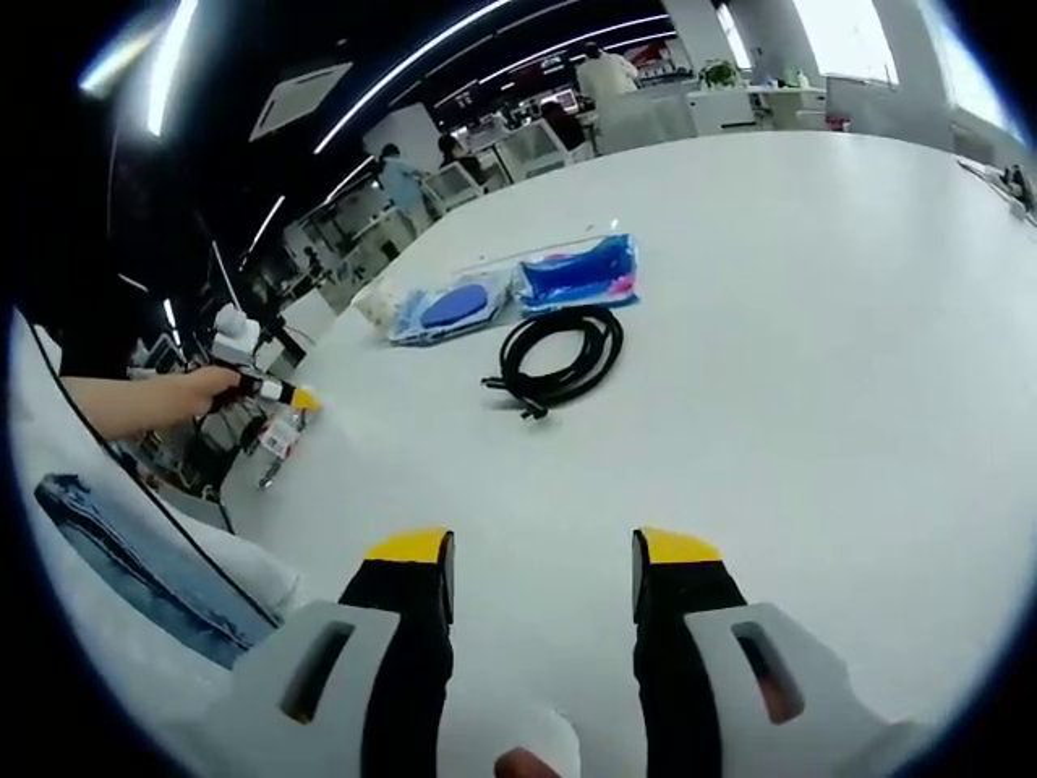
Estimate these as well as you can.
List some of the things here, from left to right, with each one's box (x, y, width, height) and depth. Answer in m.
- blue plastic packet: [387, 269, 125, 76]; 0.421 m
- white office chair: [425, 162, 58, 50]; 2.710 m
- coiled black cable: [481, 306, 143, 114]; 0.255 m
- white office chair: [497, 120, 77, 62]; 2.189 m
- blue plastic packet: [517, 233, 121, 83]; 0.332 m

